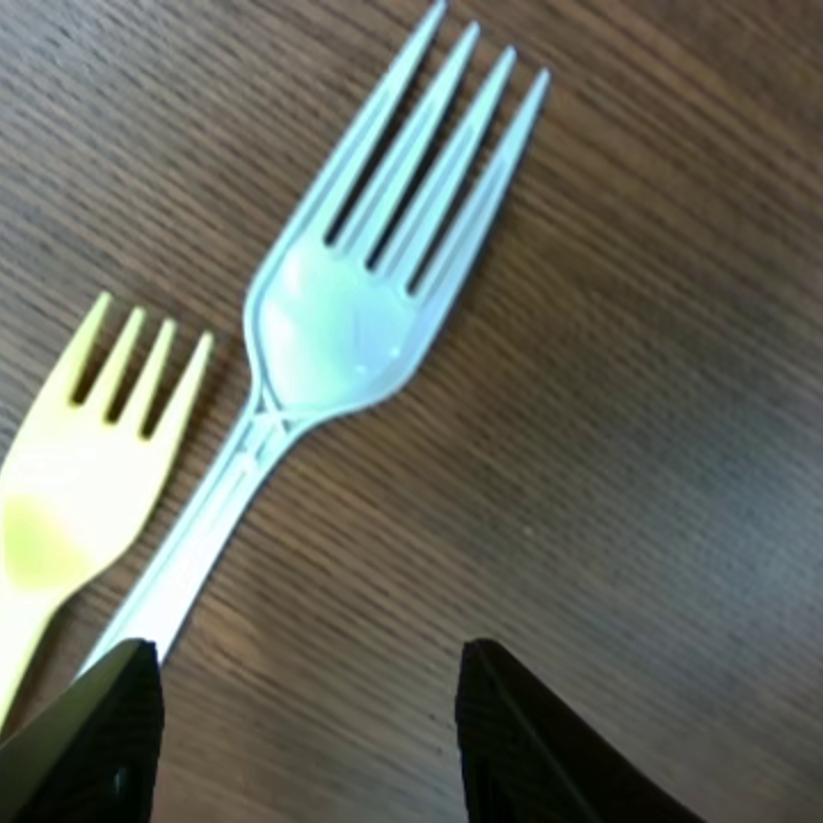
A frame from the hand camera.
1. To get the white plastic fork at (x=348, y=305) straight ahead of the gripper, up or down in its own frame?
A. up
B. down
A
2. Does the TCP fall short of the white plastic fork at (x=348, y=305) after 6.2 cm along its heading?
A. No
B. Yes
A
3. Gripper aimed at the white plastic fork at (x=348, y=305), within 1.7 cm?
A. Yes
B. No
B
